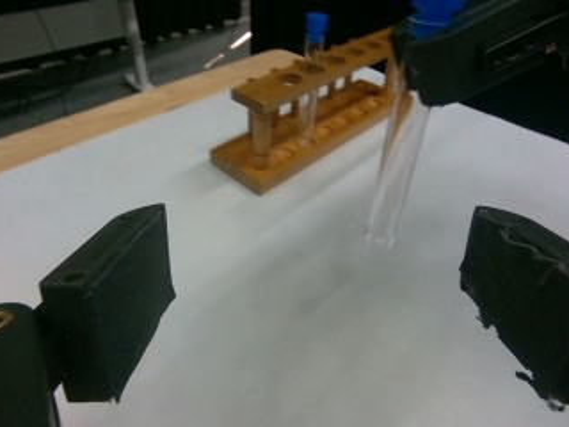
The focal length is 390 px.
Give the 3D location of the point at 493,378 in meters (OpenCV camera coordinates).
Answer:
(0.122, 0.096, 0.225)

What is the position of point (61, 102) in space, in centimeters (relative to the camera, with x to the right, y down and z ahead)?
(-99.6, -49.6, 170.5)

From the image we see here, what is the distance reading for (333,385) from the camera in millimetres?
217

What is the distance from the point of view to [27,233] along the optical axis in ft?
0.944

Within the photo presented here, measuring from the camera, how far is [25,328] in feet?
0.199

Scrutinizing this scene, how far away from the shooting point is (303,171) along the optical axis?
0.362 metres

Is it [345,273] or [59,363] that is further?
[345,273]

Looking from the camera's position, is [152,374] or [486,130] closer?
[152,374]

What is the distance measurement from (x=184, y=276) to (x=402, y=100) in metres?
0.191

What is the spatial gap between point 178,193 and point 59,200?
97 millimetres

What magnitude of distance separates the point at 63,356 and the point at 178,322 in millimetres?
179

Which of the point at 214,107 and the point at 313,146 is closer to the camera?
the point at 313,146

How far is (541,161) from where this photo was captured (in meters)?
0.397

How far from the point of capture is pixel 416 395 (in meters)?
0.215

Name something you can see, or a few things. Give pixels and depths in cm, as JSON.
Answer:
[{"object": "white board", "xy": [278, 301], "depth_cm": 25.6}]

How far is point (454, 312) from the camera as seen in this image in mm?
257

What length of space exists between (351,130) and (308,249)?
165 millimetres

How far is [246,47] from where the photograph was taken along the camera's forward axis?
7.518 feet
